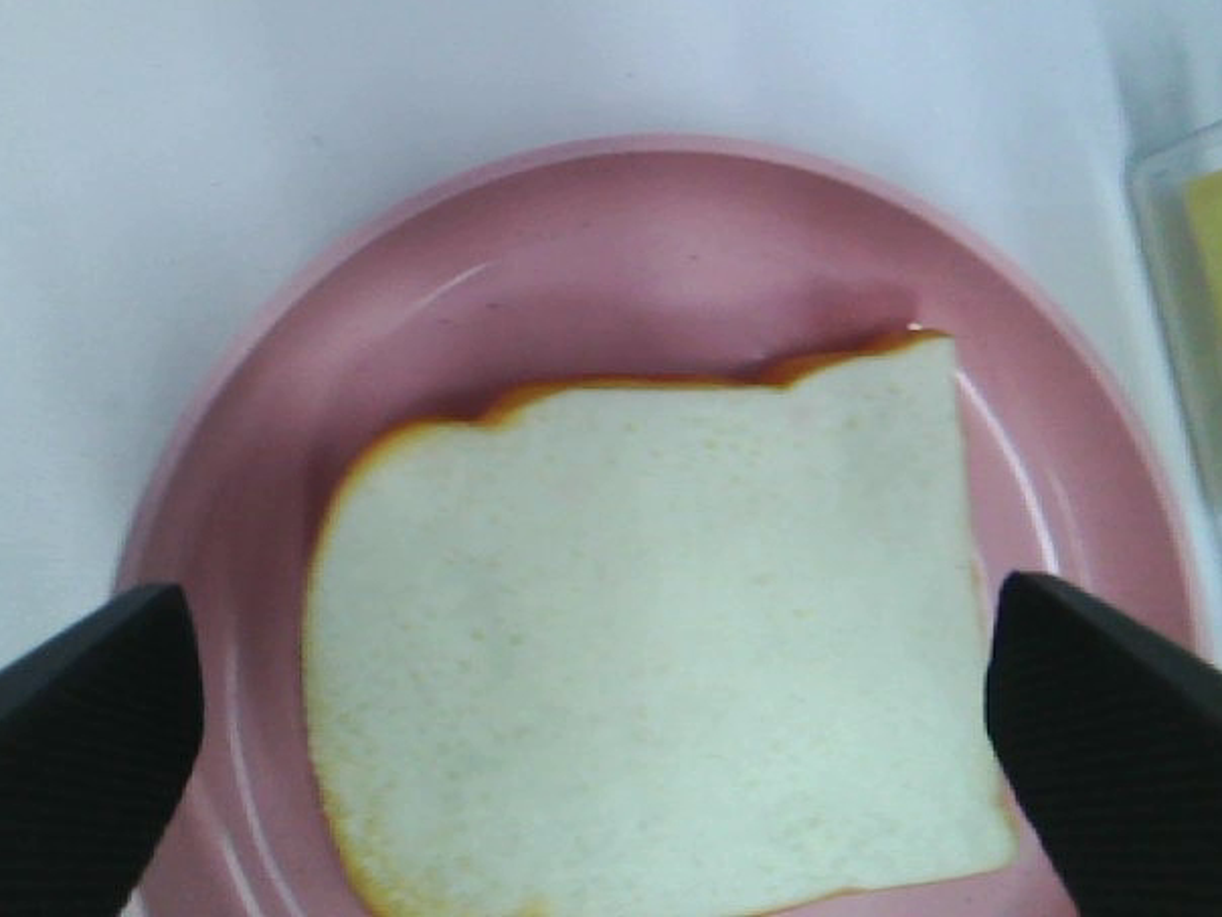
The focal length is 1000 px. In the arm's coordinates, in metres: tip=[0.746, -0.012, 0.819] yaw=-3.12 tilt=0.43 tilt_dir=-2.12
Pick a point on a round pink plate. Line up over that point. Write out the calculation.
Round pink plate: at (628, 254)
Going straight down, the gripper lands at: (513, 567)
Error right in the image ≈ 0.025 m
Error up in the image ≈ 0.058 m
Image right, in the arm's axes = (cos(yaw), sin(yaw)) = (cos(-3.12), sin(-3.12)) = (-1.000, -0.022)
Image up, in the arm's axes = (-sin(yaw), cos(yaw)) = (0.022, -1.000)
Move = error right × image right + error up × image up = 0.025 × (-1.000, -0.022) + 0.058 × (0.022, -1.000) = (-0.024, -0.059) m
Goal = tip + move = (0.746, -0.012) + (-0.024, -0.059) = (0.722, -0.071) m
Length of the move = √((-0.024)² + (-0.059)²) = 0.064 m
Lined up before moving (within 0.02 m)? 0.064 ≥ 0.02, so no
